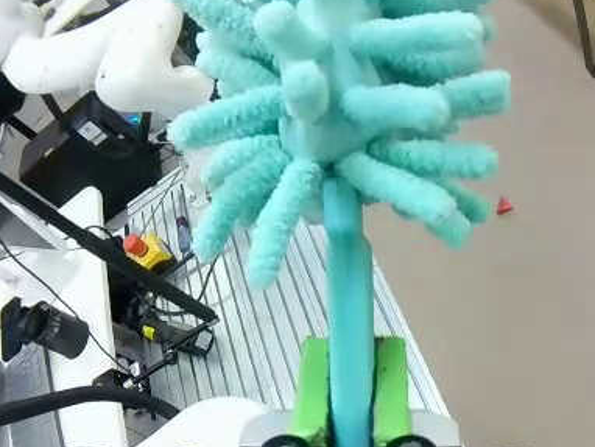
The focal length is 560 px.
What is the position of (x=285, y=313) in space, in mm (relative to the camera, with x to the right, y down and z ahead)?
(-21, 152, 945)

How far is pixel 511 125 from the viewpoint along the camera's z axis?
729mm

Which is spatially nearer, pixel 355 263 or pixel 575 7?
pixel 355 263

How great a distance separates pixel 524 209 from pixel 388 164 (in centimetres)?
61.3

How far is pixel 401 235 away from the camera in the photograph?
73.5 centimetres

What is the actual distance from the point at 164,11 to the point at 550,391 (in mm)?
853

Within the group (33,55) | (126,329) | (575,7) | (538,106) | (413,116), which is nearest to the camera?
(413,116)

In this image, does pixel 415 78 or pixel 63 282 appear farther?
pixel 63 282

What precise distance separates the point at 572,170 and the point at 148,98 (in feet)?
2.189

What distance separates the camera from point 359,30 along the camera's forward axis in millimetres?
100

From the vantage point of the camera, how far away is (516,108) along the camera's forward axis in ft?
2.422

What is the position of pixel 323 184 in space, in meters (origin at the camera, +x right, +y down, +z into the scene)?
(0.005, -0.008, 0.111)

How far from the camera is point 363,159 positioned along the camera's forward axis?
105 millimetres

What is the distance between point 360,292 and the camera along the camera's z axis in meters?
0.116

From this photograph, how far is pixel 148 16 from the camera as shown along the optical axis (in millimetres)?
919

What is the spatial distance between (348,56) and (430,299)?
0.599 m

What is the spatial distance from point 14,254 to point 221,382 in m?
0.616

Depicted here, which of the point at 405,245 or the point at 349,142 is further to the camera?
the point at 405,245

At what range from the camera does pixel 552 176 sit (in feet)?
2.168

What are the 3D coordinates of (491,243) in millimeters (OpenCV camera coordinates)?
(236, 24, 660)

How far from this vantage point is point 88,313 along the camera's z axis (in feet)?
3.422

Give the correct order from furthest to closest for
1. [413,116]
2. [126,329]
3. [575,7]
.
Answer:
[126,329] → [575,7] → [413,116]

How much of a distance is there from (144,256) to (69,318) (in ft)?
0.661
